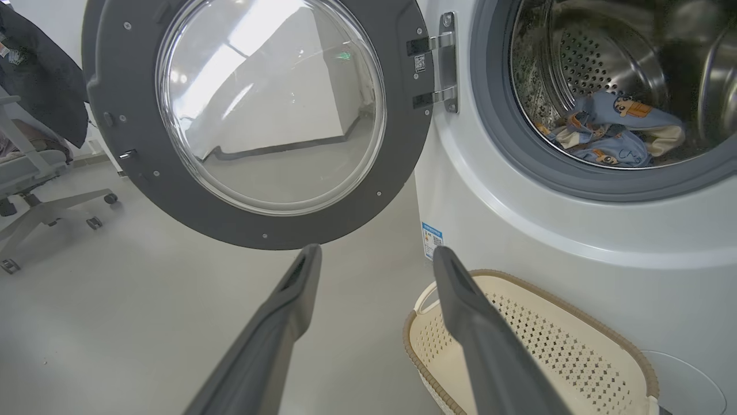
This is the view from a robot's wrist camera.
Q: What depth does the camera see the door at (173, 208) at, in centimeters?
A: The range from the camera to the door at (173, 208) is 39.0 cm.
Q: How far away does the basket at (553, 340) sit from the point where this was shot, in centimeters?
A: From the viewpoint of this photo, the basket at (553, 340) is 42.6 cm away.
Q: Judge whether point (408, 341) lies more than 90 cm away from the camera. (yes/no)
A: No.
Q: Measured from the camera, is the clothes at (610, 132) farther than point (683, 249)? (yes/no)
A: Yes.
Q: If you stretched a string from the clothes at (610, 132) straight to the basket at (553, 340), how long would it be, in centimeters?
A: A straight line from the clothes at (610, 132) to the basket at (553, 340) would be 32.9 cm long.
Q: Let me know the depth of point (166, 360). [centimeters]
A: Looking through the camera, point (166, 360) is about 58.7 cm away.
